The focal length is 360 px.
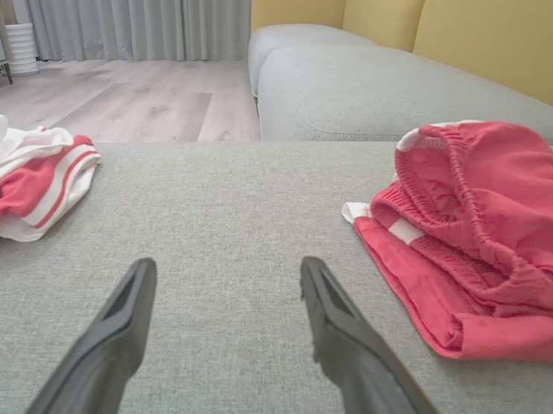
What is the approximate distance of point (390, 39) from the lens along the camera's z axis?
175.8cm

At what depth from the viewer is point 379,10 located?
1.95m

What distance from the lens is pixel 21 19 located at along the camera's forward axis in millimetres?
3181

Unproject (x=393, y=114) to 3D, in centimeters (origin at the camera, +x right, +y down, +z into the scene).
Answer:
(19.7, -15.6, 66.8)

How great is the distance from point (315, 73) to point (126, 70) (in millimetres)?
2529

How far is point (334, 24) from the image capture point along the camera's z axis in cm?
264.1

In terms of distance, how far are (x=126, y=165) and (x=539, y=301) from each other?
1.112 feet

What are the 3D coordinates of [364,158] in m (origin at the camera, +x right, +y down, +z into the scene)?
(0.087, -0.048, 0.386)

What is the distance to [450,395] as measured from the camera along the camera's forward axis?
16.4 cm

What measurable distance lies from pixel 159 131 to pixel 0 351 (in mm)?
1557

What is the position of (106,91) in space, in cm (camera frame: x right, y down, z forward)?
(-108.8, -74.3, 226.4)

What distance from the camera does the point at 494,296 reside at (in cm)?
18.6

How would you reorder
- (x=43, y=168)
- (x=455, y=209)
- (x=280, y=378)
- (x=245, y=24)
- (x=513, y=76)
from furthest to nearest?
(x=245, y=24) > (x=513, y=76) > (x=43, y=168) > (x=455, y=209) > (x=280, y=378)

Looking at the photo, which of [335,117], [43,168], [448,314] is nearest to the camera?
[448,314]

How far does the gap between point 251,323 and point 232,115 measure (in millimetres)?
1795

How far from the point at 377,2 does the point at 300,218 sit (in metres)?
2.06

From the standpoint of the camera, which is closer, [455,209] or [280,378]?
[280,378]

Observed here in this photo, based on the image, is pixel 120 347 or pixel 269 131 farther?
pixel 269 131

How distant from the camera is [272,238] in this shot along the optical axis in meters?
0.25

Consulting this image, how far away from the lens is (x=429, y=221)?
22.7 centimetres

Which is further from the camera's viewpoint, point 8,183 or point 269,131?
point 269,131

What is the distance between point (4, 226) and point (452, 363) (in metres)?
0.28

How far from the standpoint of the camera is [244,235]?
24.9cm
